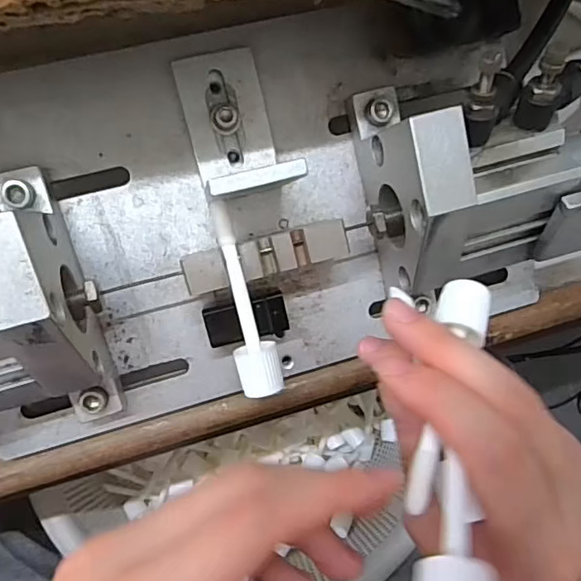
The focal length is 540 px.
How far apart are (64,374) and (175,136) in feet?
0.37

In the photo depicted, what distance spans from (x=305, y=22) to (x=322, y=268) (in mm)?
111

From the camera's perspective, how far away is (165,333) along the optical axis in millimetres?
255

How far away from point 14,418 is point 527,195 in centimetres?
24.2

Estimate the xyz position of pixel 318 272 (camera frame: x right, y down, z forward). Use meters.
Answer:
(0.014, -0.008, 0.264)

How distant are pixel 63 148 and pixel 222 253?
0.08 metres

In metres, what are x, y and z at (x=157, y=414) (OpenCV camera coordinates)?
(-0.064, 0.061, 0.258)

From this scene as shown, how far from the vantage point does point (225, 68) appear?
240 millimetres

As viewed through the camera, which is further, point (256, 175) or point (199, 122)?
point (199, 122)

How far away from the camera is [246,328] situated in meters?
0.23

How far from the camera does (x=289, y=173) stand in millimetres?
197

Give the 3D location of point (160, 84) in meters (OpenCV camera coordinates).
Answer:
(-0.056, -0.089, 0.244)

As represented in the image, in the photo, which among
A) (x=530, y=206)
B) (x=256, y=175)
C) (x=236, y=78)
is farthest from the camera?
(x=236, y=78)

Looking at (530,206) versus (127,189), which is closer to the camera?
(530,206)

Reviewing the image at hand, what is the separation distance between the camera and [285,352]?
0.27 m

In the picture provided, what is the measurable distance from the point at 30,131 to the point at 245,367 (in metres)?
0.14

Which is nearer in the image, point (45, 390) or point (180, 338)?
point (45, 390)

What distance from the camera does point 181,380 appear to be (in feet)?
0.85

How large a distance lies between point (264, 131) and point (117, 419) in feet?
0.49

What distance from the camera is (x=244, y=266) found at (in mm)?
225

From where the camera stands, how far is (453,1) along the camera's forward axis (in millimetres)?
225

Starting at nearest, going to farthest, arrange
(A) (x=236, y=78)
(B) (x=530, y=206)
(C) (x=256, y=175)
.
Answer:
(C) (x=256, y=175) < (B) (x=530, y=206) < (A) (x=236, y=78)

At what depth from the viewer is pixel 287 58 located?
0.829 ft
